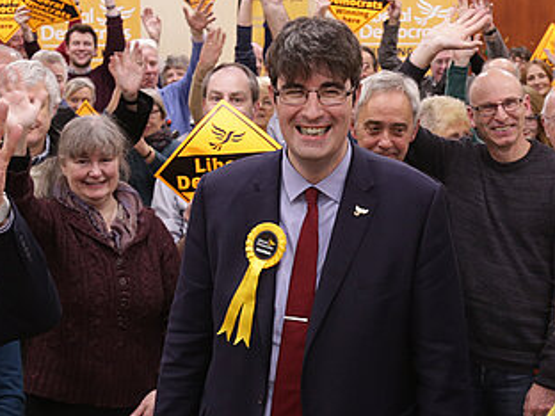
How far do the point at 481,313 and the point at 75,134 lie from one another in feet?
4.51

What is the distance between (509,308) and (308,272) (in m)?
1.33

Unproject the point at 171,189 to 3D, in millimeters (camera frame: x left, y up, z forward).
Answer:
(398, 70, 4305)

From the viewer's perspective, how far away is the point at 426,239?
7.83 ft

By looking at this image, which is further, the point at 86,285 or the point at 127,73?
the point at 127,73

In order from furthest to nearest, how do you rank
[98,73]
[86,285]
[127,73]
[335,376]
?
1. [98,73]
2. [127,73]
3. [86,285]
4. [335,376]

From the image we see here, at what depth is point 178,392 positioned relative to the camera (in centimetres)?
247

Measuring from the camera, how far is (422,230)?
2396 millimetres

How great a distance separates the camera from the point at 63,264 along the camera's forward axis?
11.0ft

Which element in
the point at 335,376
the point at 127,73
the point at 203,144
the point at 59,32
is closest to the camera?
the point at 335,376

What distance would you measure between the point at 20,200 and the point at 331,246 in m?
1.16

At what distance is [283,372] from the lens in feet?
7.66

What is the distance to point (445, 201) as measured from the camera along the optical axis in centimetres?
246

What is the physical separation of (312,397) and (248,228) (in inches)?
15.1

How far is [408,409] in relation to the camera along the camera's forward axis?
2405 mm

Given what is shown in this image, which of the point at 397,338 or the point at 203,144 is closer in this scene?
the point at 397,338

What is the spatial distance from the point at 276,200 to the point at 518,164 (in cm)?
140

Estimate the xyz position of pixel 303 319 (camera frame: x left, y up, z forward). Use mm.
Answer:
(-53, -229, 2343)

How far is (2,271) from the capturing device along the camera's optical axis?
2315 millimetres

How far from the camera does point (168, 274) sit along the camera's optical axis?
137 inches

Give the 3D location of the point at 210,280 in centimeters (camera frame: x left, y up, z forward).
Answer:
(14, -16, 247)

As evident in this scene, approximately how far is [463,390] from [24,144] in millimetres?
1263

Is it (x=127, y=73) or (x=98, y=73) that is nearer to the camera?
(x=127, y=73)
